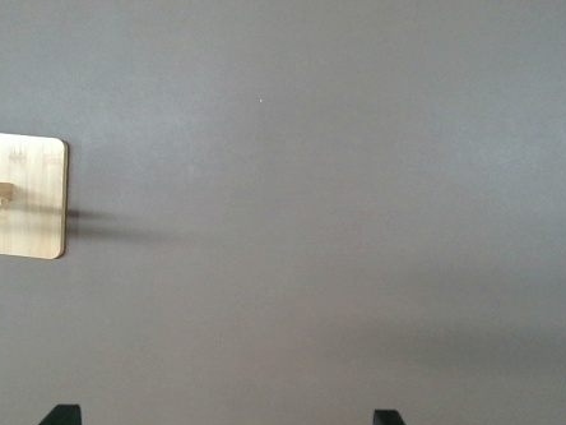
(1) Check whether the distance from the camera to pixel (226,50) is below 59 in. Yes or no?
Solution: Yes
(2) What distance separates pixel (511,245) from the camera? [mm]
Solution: 665 mm from the camera.
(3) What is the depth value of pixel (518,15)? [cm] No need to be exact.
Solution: The depth is 65 cm.
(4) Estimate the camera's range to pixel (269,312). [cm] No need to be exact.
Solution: That's 66 cm.
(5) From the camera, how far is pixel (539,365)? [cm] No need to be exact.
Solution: 67 cm, roughly.
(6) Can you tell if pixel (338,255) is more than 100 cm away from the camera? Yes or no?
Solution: No
